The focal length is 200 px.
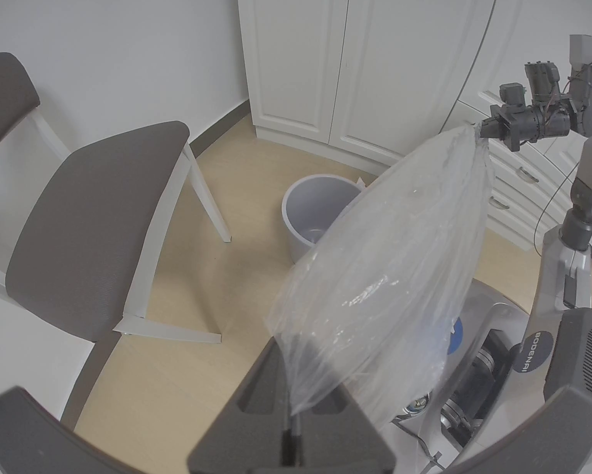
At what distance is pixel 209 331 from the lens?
53.2 centimetres

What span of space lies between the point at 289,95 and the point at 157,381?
1.119 m

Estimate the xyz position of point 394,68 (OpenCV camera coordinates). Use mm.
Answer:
(315, -525, 471)

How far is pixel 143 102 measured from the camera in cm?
51.5

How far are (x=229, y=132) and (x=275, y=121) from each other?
0.331m

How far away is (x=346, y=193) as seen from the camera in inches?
21.24

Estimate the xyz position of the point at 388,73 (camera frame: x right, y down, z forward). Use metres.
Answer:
(0.303, -0.519, 0.493)

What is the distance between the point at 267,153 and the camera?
92.4cm

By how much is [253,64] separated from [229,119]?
0.409 metres

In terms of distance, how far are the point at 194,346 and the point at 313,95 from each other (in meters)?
0.963

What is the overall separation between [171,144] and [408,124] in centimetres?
73.2

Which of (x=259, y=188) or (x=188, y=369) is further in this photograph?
(x=259, y=188)

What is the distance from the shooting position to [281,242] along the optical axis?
0.689 meters

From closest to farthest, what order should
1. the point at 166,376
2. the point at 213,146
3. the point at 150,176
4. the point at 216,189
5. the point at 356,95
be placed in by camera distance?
the point at 150,176 → the point at 166,376 → the point at 356,95 → the point at 216,189 → the point at 213,146

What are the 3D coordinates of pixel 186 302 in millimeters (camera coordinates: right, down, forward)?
(-349, 211, 569)

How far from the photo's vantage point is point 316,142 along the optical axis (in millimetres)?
863

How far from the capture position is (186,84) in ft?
2.087

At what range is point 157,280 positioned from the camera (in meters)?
0.597

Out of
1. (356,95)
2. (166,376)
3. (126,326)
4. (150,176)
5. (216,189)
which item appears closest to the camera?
(126,326)

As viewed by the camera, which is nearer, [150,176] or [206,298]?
[150,176]

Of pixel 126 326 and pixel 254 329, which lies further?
pixel 254 329

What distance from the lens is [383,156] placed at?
0.755m

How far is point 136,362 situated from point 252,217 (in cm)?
64.3
